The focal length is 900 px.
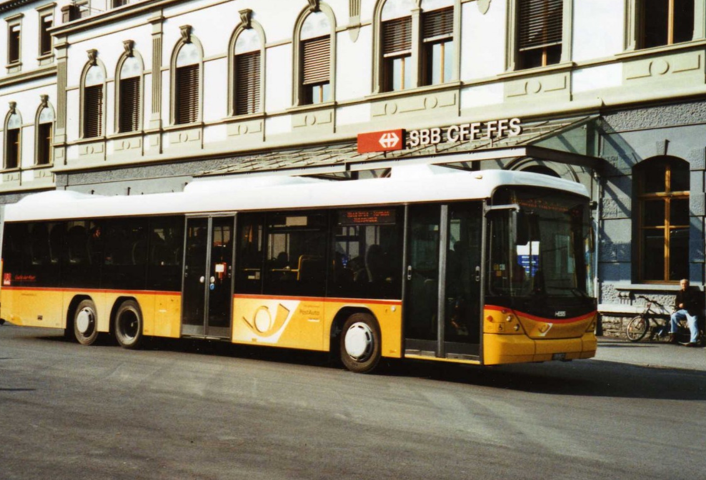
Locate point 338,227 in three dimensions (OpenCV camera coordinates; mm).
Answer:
(-216, -184, 13226)

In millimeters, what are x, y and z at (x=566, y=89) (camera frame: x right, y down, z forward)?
(4689, -3285, 19755)

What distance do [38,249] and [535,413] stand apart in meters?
11.9

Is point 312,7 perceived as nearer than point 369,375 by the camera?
No

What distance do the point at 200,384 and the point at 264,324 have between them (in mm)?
3099

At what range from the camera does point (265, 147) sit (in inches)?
1028

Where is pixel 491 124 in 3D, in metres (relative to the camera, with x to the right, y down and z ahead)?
(3.06, -2.54, 19.93)

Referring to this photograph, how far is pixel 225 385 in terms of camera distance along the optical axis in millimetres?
10932

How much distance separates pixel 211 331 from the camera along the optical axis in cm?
1486

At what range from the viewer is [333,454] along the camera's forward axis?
7027mm

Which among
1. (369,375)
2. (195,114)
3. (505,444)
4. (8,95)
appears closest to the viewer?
(505,444)

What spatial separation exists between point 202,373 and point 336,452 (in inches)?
216

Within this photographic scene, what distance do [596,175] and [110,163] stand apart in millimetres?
18363

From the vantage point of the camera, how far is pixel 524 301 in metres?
11.3

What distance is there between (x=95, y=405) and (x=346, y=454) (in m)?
3.37

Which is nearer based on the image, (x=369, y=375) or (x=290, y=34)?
(x=369, y=375)

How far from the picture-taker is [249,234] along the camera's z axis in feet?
47.3

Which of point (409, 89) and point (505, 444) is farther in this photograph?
point (409, 89)

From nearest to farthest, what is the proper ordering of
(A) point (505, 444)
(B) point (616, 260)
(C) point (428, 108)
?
(A) point (505, 444) → (B) point (616, 260) → (C) point (428, 108)

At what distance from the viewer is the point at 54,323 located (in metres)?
17.4

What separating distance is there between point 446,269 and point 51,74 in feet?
95.8

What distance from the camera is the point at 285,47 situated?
26.1m

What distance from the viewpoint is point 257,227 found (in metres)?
14.3
